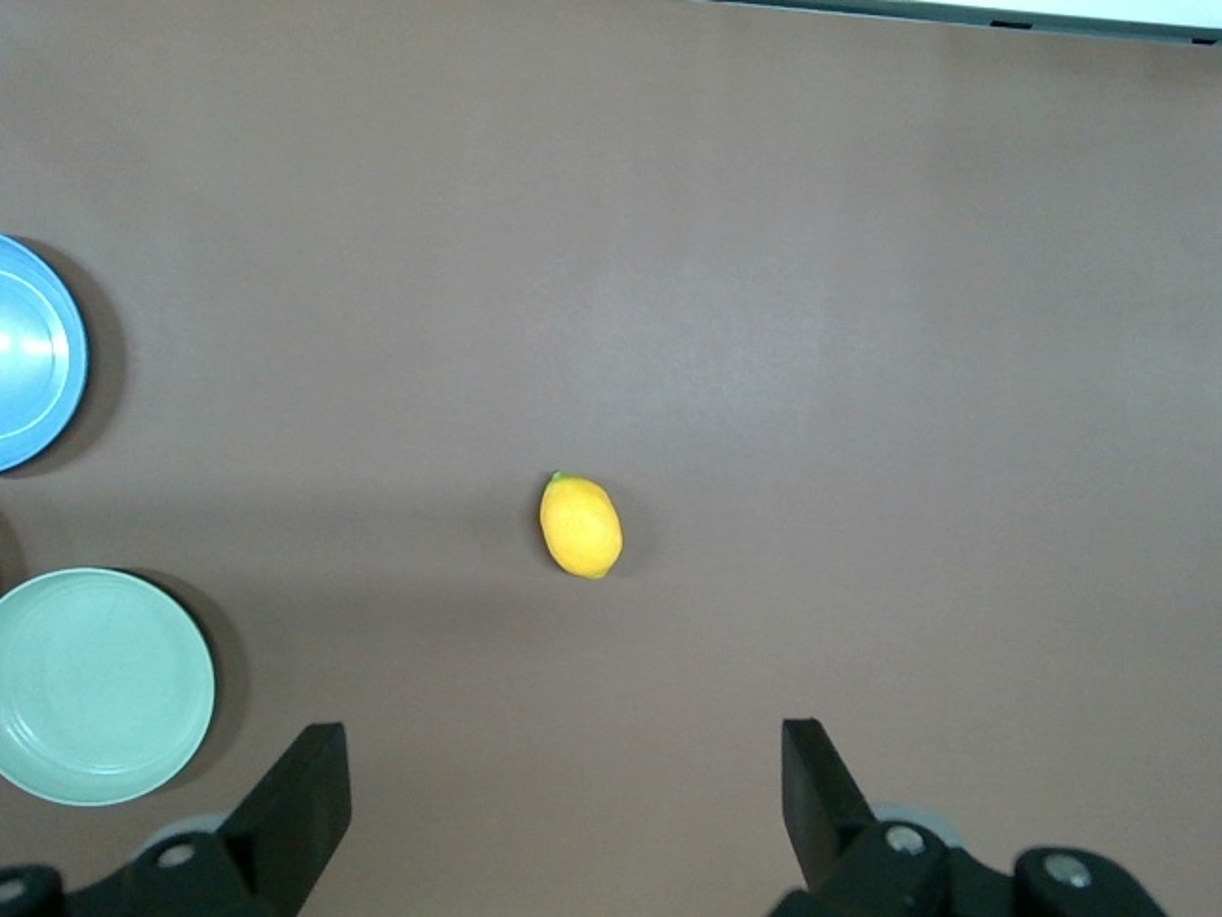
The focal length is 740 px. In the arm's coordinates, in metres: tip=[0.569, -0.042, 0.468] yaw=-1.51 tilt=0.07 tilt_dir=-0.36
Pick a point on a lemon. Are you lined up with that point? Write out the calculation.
Lemon: at (579, 520)
Going straight down, the gripper lands at: (581, 511)
Offset right in the picture ≈ -0.001 m
Offset up in the picture ≈ -0.007 m
Picture right, in the arm's axes = (cos(yaw), sin(yaw)) = (cos(-1.51), sin(-1.51)) = (0.061, -0.998)
Picture up, in the arm's axes = (-sin(yaw), cos(yaw)) = (0.998, 0.061)
Move = offset right × picture right + offset up × picture up = -0.001 × (0.061, -0.998) + (-0.007) × (0.998, 0.061) = (-0.007, 0.001) m
Goal = tip + move = (0.569, -0.042) + (-0.007, 0.001) = (0.562, -0.041) m
Length of the move = √((-0.007)² + 0.001²) = 0.007 m
Lined up (within 0.02 m)? 0.007 < 0.02, so yes
